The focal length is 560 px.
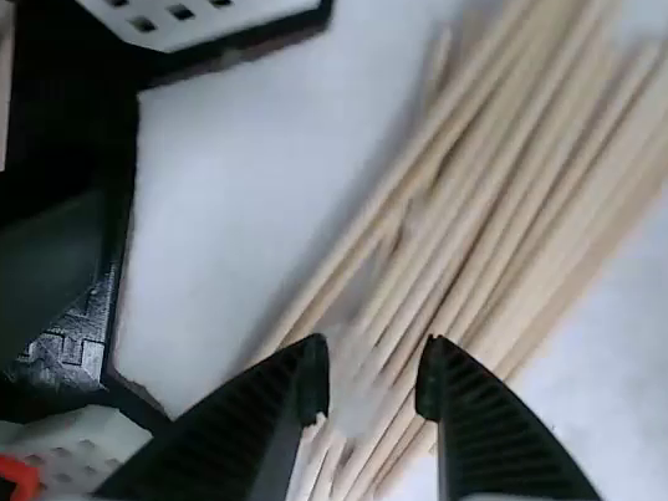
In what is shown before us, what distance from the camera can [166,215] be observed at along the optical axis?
0.19 m

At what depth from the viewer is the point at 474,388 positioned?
112 millimetres

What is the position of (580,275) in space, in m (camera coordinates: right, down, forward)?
(0.088, 0.009, 0.198)

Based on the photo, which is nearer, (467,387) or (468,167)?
(467,387)

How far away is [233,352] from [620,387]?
0.484ft

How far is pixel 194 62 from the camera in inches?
6.99

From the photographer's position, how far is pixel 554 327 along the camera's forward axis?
0.20m

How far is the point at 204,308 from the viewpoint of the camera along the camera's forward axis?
0.20 m

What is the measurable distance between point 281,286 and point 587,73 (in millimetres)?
123

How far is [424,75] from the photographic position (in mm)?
176

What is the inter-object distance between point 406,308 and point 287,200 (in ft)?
0.18

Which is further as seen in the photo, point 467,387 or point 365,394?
point 365,394

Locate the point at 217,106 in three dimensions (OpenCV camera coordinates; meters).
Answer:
(-0.038, -0.047, 0.185)

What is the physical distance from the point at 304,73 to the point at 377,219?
52 millimetres

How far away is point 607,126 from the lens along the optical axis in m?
0.18

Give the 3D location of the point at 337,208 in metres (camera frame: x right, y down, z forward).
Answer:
(0.001, -0.015, 0.194)

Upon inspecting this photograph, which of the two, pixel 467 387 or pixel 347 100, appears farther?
pixel 347 100

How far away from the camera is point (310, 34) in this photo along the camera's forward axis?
176 mm

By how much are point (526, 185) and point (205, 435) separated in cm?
13.5

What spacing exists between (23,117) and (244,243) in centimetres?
7.8

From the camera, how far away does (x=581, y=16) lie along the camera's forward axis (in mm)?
169
